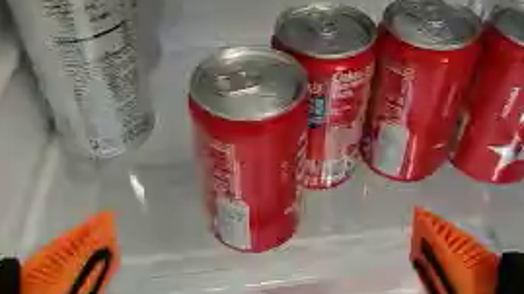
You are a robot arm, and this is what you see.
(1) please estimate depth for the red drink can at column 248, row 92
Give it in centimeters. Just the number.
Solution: 21
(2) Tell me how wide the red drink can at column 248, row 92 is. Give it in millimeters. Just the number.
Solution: 51
